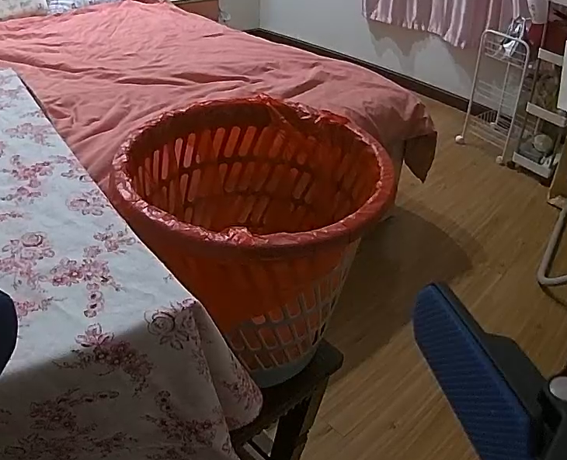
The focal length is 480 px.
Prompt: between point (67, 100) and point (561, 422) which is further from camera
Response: Point (67, 100), it's more distant.

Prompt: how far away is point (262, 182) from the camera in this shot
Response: Its depth is about 604mm.

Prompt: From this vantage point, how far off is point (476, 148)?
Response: I'd estimate 2136mm.

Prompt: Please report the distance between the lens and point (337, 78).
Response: Roughly 1355mm from the viewpoint.

